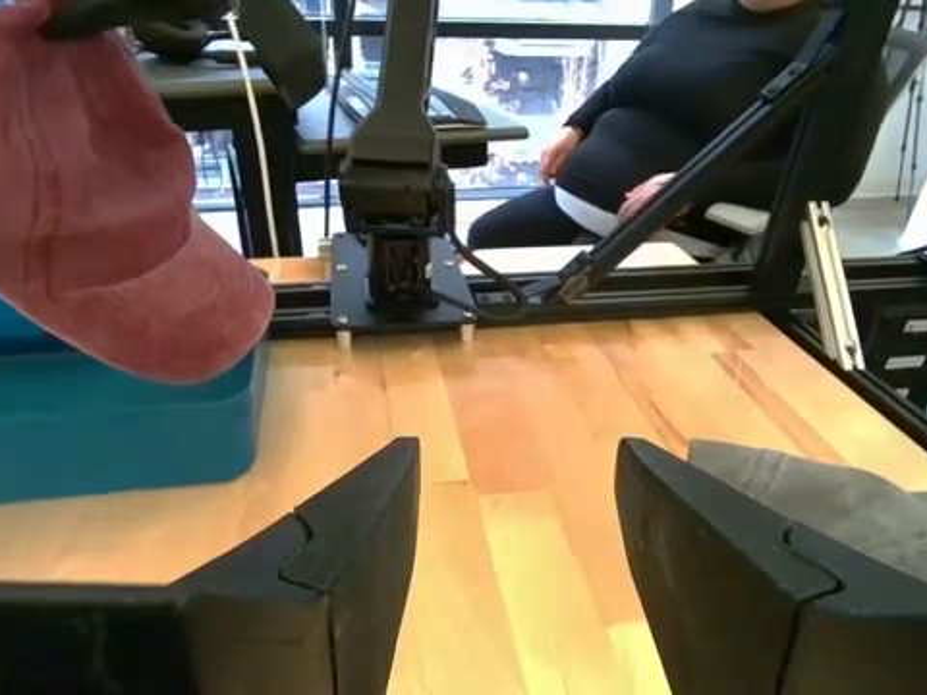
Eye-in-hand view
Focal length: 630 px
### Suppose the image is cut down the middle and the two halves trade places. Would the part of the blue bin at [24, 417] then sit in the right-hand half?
Yes

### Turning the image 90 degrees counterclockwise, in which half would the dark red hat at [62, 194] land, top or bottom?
Bottom

